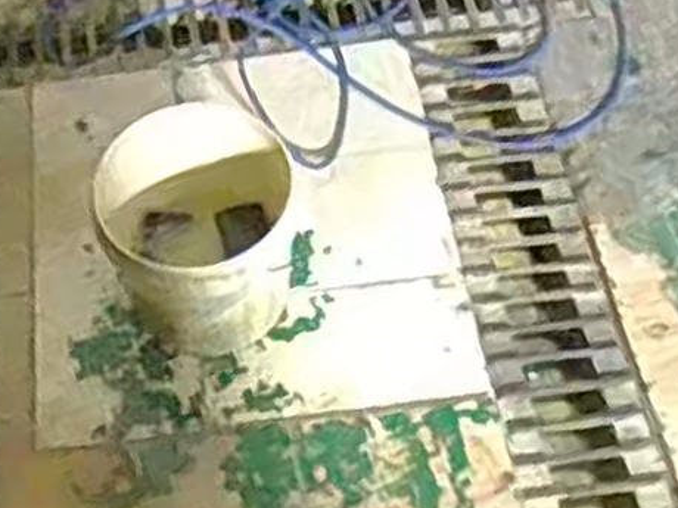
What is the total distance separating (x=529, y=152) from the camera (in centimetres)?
195.4

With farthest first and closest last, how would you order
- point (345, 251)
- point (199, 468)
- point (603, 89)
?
point (603, 89)
point (345, 251)
point (199, 468)

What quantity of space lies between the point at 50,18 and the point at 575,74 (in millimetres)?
936

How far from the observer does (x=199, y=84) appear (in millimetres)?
2014

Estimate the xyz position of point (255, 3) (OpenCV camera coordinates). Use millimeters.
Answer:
(-151, -454, 2108)

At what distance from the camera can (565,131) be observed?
1.99 metres

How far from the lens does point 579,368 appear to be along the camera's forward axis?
1.77m

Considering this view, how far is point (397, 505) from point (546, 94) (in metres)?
0.79

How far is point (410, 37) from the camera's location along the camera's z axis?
81.89 inches

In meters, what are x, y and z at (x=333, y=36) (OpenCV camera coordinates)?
(-0.009, -0.386, 2.068)

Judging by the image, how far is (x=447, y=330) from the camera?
5.826ft

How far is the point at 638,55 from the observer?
2.06 m

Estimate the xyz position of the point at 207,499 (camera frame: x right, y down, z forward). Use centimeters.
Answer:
(-18.0, 33.5, 159.5)

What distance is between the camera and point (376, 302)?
1.77 meters

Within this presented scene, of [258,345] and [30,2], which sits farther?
[30,2]

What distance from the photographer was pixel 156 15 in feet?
6.87

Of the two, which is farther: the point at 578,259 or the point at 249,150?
the point at 578,259

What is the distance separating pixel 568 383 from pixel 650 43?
0.68 m

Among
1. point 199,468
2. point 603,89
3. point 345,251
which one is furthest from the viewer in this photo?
point 603,89

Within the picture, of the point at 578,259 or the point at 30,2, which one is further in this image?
the point at 30,2

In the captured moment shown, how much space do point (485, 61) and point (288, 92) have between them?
36.0 cm

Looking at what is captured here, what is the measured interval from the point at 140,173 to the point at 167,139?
0.06m

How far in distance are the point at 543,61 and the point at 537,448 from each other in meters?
0.73
